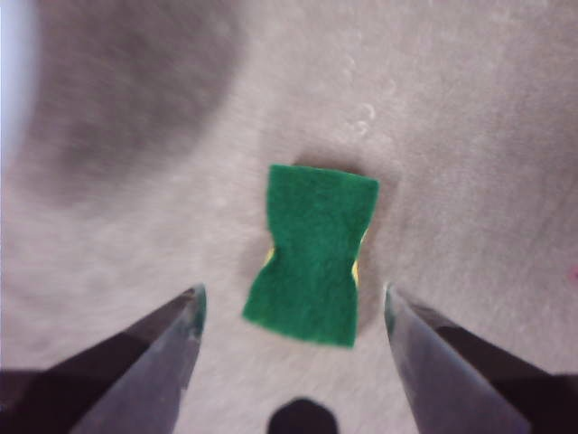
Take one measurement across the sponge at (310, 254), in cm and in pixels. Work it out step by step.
Actual size ≈ 9.9 cm
Opposite edges: (296, 339), (325, 169)
Size in the image = √((325 − 296)² + (339 − 169)²) = 172 px
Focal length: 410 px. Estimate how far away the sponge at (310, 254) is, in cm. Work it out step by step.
Distance from the camera = focal length × actual size ÷ size in the image = 410 × 9.9 ÷ 172 = 23.6 cm
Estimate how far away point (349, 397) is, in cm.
25.3
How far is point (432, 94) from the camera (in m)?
0.272
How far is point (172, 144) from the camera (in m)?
0.298
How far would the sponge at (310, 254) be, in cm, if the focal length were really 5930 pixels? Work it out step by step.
Distance from the camera = focal length × actual size ÷ size in the image = 5930 × 9.9 ÷ 172 = 341.3 cm
